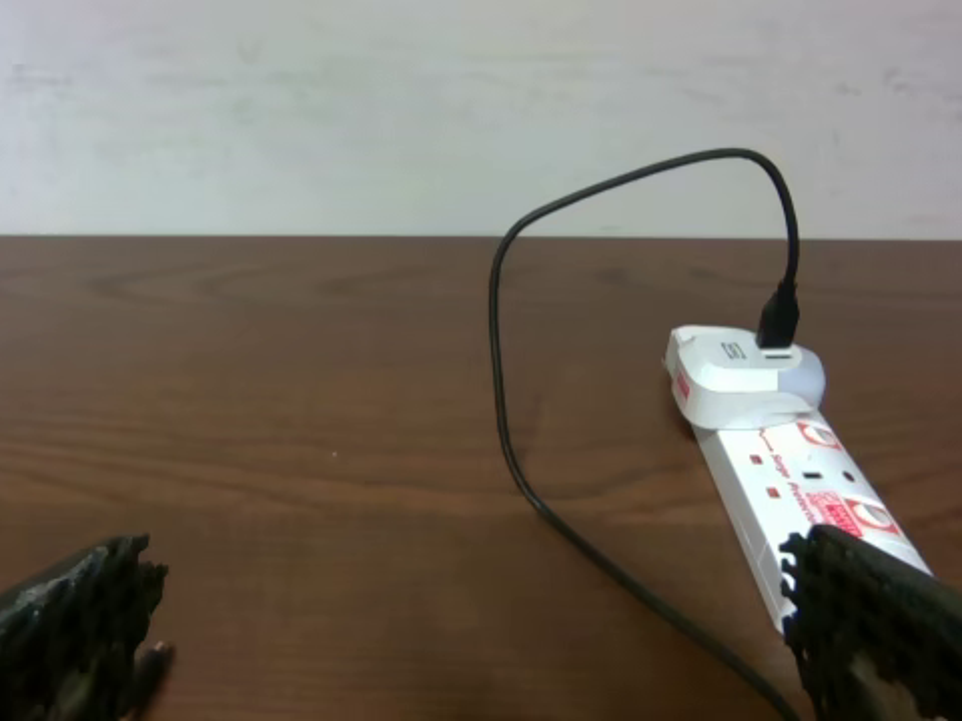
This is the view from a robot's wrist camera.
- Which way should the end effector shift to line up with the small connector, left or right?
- right
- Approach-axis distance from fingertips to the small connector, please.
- 9 inches
